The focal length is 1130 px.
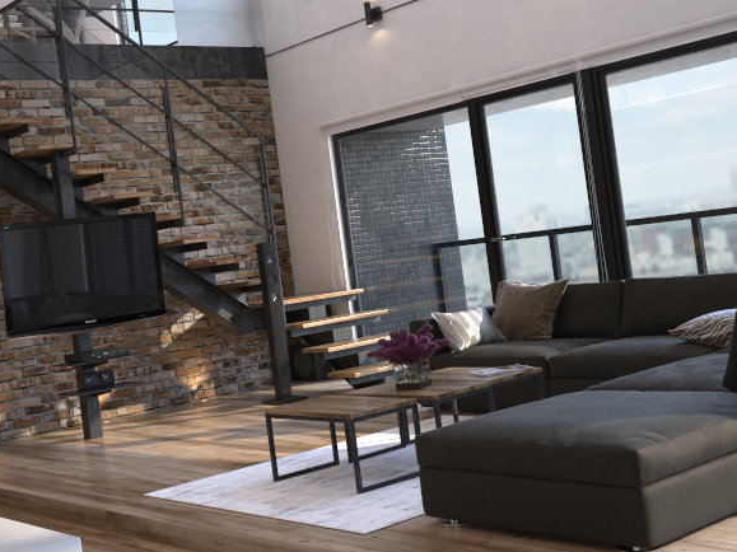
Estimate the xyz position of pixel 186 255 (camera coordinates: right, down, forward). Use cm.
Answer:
(-150, -17, 923)

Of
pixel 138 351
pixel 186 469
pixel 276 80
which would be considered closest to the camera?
pixel 186 469

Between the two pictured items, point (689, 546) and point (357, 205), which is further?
point (357, 205)

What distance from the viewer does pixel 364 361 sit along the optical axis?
28.4 feet

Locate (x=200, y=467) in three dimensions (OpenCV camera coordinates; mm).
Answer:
(-912, 1038, 6112)

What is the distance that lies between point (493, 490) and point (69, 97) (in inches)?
183

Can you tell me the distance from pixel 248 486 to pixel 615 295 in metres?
2.68

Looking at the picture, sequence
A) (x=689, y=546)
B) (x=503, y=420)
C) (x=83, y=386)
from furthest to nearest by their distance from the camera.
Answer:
(x=83, y=386) > (x=503, y=420) > (x=689, y=546)

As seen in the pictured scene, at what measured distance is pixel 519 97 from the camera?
314 inches

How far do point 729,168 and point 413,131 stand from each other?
2.64m

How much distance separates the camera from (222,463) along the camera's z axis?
6.15m

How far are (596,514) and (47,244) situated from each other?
4.73 metres

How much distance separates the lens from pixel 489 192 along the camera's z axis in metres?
8.26

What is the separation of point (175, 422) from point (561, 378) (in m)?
3.00

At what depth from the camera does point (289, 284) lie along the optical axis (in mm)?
9920

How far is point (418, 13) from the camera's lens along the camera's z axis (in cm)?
848

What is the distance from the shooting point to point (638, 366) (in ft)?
19.5

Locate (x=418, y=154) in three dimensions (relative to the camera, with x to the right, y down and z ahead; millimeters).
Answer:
(380, -940, 8746)

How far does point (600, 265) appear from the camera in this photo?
24.9ft

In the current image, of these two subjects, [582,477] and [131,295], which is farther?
[131,295]

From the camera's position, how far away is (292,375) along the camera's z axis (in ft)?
32.4

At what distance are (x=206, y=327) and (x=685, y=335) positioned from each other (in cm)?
450
